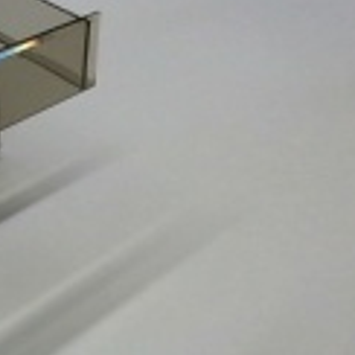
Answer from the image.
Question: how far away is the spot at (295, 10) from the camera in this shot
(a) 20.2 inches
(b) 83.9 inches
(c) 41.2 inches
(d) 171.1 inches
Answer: (a)

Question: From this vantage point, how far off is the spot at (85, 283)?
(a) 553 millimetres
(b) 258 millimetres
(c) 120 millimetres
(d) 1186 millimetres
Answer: (b)

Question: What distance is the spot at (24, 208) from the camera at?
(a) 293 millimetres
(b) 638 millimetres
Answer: (a)

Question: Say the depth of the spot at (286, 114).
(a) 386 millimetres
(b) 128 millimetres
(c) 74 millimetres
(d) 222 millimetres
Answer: (a)

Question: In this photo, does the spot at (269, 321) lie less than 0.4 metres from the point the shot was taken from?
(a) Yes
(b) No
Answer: (a)

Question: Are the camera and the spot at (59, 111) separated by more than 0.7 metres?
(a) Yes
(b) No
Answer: (b)

